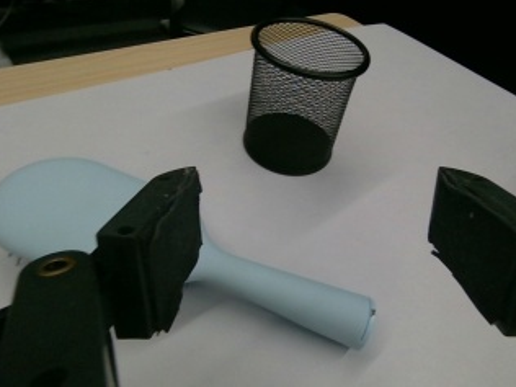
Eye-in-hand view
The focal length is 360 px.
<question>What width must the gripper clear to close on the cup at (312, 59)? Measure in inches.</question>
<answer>Around 2.9 inches, I'd say.</answer>
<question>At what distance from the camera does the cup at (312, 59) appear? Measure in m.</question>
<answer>It's about 0.309 meters away.</answer>
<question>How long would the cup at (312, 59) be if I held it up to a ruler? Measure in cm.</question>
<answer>Maybe 12.8 centimeters.</answer>
